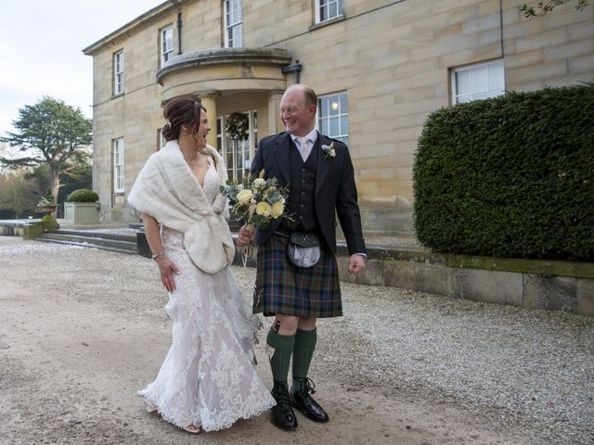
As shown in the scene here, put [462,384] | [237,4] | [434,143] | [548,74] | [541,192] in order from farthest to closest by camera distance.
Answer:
[237,4] > [548,74] > [434,143] > [541,192] > [462,384]

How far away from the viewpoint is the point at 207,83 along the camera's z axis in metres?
13.4

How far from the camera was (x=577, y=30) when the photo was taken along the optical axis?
8.91m

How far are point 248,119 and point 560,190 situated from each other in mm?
11527

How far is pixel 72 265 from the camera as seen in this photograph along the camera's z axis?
10516 mm

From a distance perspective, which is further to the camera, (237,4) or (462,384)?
(237,4)

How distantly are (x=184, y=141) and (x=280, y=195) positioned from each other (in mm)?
678

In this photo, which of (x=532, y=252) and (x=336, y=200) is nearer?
(x=336, y=200)

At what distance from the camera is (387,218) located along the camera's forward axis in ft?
38.3

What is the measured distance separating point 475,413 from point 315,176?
1707 millimetres

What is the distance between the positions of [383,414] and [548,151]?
3816 millimetres

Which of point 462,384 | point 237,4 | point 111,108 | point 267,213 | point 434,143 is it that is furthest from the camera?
point 111,108

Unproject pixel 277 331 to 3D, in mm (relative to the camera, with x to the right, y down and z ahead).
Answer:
(-109, 626, 2902)

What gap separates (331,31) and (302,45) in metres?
1.02

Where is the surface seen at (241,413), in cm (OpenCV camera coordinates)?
(-30, 103, 271)

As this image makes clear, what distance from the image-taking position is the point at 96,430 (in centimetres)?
274

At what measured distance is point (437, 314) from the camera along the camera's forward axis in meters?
5.64

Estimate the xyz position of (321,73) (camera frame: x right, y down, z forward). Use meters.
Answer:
(0.63, -3.85, 13.05)

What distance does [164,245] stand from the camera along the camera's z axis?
2.87 metres

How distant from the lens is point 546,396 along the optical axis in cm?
329

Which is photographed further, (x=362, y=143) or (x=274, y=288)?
(x=362, y=143)

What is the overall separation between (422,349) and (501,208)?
2281 mm

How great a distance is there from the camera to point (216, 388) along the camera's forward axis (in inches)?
108
